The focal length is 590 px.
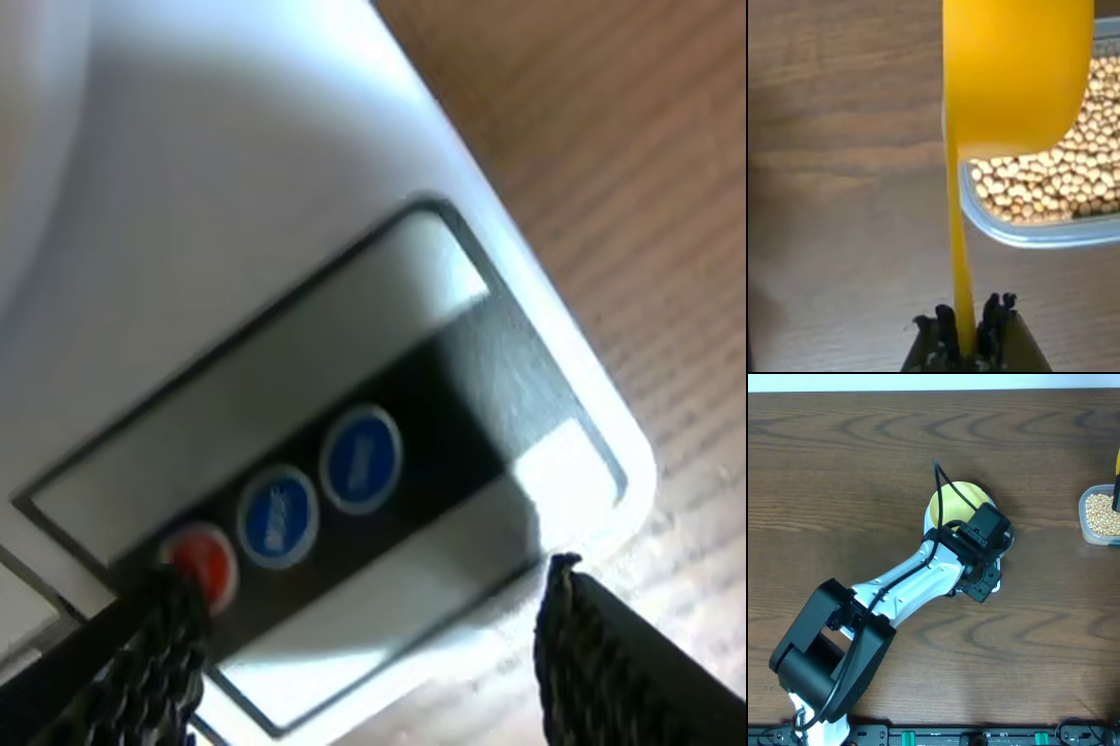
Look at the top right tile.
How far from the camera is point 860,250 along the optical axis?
1.304 feet

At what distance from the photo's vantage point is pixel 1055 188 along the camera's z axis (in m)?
0.332

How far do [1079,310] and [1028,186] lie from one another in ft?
0.335

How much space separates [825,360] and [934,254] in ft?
0.324

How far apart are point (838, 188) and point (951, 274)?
0.095 metres

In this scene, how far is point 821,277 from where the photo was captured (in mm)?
399

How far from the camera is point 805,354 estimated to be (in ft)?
1.300

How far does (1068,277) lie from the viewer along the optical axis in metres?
0.384

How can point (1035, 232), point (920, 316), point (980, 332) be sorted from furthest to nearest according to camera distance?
point (920, 316), point (1035, 232), point (980, 332)

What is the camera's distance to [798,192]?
1.325 feet

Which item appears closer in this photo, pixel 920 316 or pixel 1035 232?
pixel 1035 232

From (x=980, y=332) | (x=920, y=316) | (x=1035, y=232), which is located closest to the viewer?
(x=980, y=332)

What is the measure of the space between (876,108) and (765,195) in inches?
3.77

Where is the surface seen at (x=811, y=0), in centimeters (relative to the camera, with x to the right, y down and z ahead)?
(-8.6, -13.0, 41.3)

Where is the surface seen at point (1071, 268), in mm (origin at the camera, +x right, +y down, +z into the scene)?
(90, 53, 384)

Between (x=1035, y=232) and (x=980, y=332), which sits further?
(x=1035, y=232)

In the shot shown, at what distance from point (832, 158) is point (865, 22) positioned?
0.096 meters

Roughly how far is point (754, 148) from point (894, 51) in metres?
0.117

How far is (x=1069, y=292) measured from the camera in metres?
0.383

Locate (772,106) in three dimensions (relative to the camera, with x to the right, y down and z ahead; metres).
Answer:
(-0.111, -0.055, 0.410)

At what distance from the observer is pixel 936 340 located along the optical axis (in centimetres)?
8.5

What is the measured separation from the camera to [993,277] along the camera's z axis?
38.8cm
